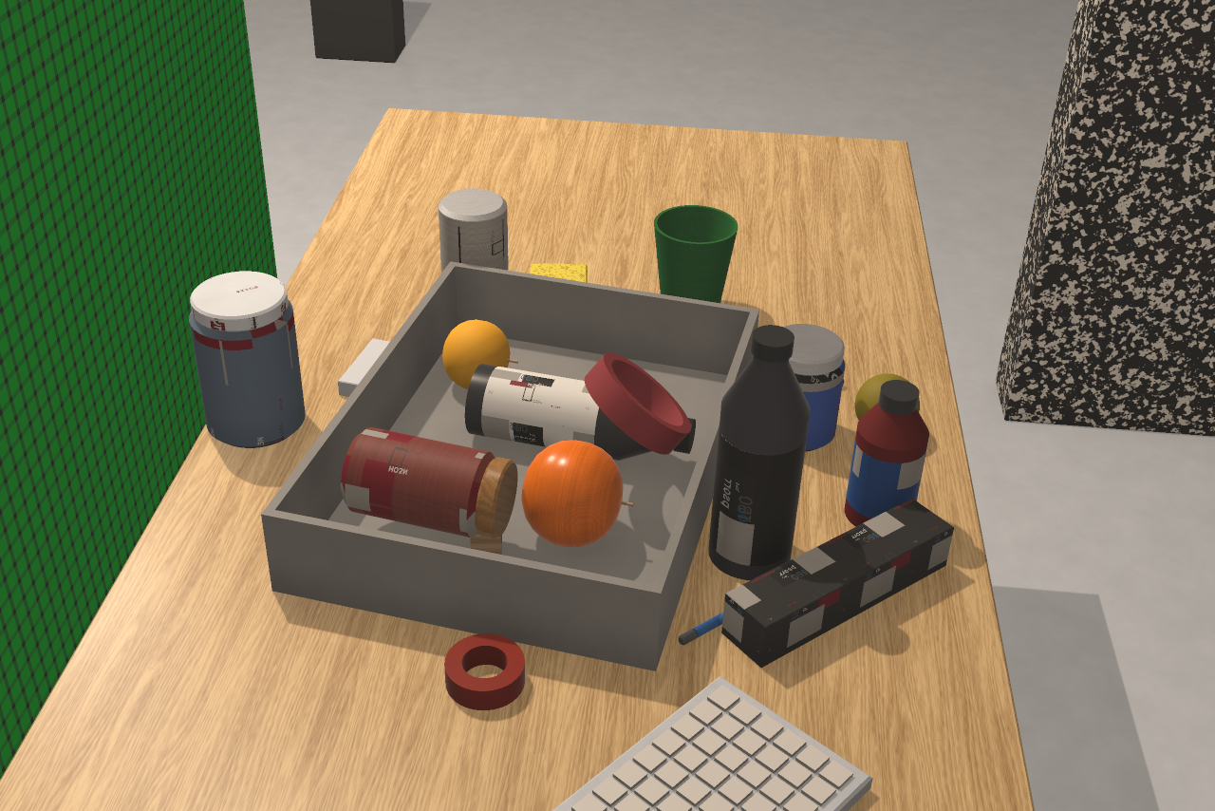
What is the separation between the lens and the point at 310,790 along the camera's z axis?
0.91 meters

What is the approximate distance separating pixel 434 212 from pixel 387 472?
60.3 cm

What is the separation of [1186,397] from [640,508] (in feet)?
5.55

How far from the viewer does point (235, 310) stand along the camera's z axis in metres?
1.15

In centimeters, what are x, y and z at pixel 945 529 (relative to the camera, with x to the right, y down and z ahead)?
(26.2, 9.6, 108.6)

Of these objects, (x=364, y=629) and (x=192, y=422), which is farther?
(x=192, y=422)

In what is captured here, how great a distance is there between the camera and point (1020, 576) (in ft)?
7.30

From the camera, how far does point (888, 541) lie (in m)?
1.07

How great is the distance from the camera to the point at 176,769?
0.92 m

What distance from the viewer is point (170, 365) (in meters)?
1.63

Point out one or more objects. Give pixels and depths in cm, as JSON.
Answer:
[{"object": "bottle", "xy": [887, 454], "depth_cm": 109.7}]

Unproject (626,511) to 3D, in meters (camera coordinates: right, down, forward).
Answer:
(0.015, 0.087, 1.153)

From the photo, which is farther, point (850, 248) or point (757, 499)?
point (850, 248)

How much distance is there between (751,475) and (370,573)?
0.947 ft

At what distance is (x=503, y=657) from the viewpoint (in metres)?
1.00

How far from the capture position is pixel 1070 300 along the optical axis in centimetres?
242.4

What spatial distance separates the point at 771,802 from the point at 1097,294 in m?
1.75
